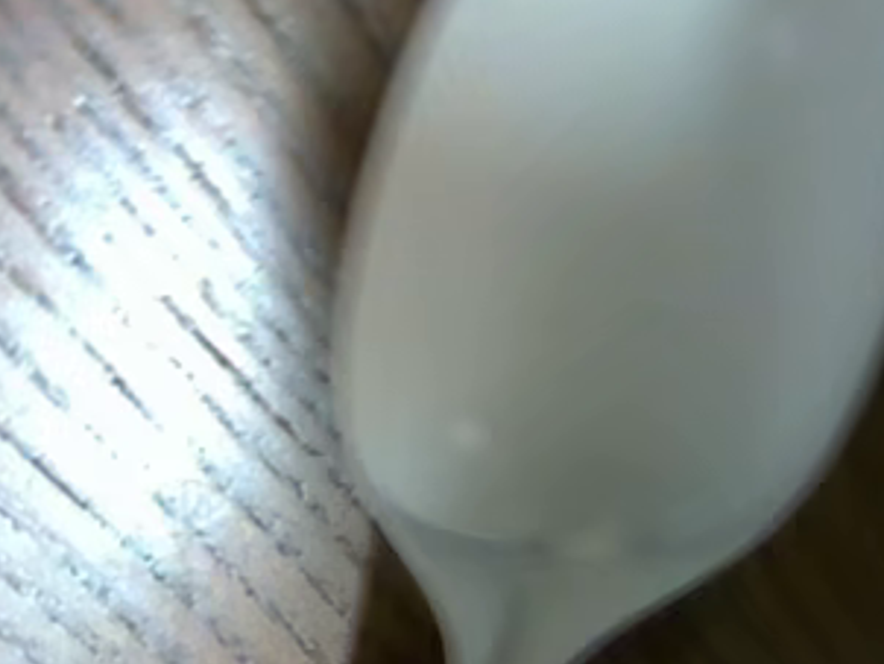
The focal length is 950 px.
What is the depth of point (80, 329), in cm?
6.8
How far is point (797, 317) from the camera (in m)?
0.06
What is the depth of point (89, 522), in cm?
7.8
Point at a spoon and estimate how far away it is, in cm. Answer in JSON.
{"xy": [645, 200], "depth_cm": 6.0}
